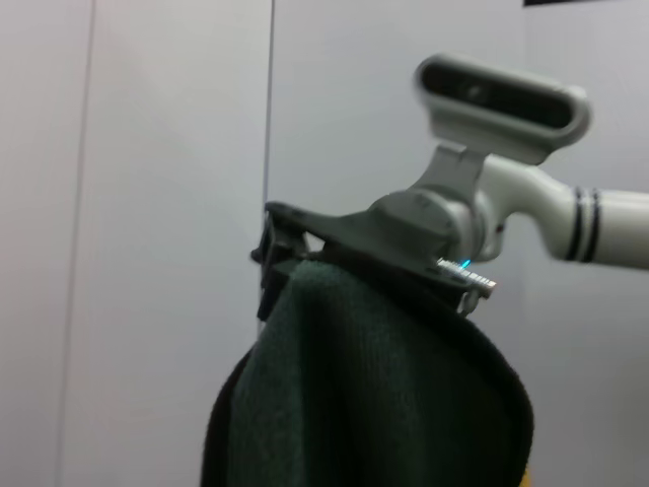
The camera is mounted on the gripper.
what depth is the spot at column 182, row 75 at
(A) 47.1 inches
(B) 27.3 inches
(B) 27.3 inches

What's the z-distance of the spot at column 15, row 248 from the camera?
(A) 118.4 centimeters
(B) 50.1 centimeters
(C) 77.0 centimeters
(B) 50.1 centimeters

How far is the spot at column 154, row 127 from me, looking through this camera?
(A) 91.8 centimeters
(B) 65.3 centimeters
(B) 65.3 centimeters

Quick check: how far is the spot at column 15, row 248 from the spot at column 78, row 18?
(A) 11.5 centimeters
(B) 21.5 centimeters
(B) 21.5 centimeters

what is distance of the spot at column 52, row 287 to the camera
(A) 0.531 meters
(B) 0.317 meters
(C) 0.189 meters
(A) 0.531 meters

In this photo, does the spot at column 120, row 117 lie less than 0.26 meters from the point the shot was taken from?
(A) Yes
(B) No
(B) No

